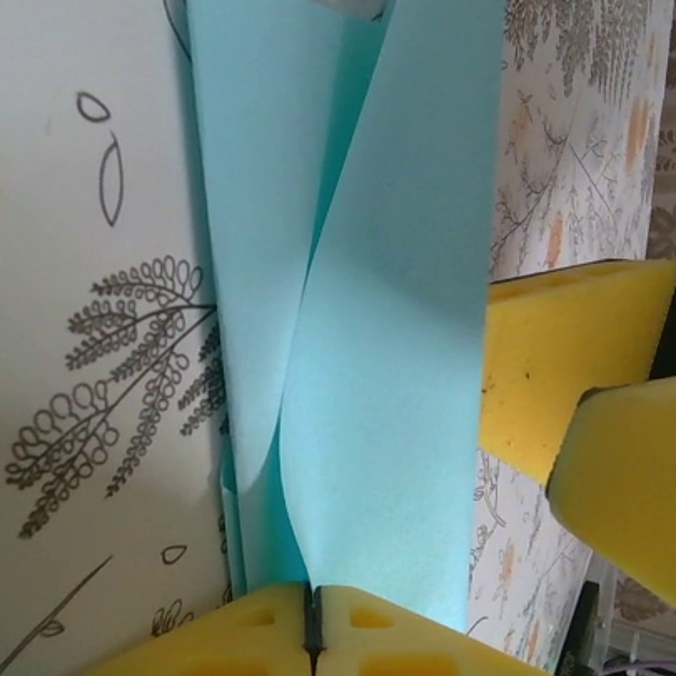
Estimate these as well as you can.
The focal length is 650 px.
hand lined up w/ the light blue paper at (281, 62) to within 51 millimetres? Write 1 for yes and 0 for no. 0
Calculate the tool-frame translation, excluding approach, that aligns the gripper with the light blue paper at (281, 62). left: 4 millimetres; up: 72 millimetres
